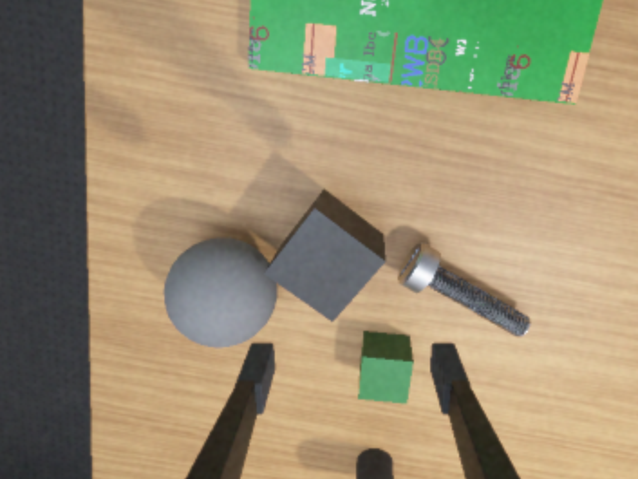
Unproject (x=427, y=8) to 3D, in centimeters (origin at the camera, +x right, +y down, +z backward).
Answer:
(5.7, -12.1, -23.3)

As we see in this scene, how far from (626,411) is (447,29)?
0.294m

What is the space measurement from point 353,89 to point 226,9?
8.3cm

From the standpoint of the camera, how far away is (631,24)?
23.6 centimetres

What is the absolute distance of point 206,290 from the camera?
24.7 cm

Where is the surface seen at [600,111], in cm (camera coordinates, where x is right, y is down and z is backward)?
(16.4, -7.5, -25.1)

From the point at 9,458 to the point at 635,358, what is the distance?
4.932 feet

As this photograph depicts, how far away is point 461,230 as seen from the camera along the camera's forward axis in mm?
284

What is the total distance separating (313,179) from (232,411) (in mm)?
178

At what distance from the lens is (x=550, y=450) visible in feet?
1.085

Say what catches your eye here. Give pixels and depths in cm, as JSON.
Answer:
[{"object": "ball", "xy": [219, 293], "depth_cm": 24.7}, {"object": "cube", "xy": [328, 257], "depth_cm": 24.8}, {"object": "bolt", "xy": [458, 290], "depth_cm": 27.5}, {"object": "block", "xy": [385, 367], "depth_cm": 28.5}]

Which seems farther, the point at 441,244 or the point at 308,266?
the point at 441,244

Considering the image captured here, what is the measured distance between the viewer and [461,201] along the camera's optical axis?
27.8 centimetres

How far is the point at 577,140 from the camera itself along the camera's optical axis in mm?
258

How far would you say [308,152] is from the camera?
280mm

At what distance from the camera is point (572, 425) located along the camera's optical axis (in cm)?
32.1
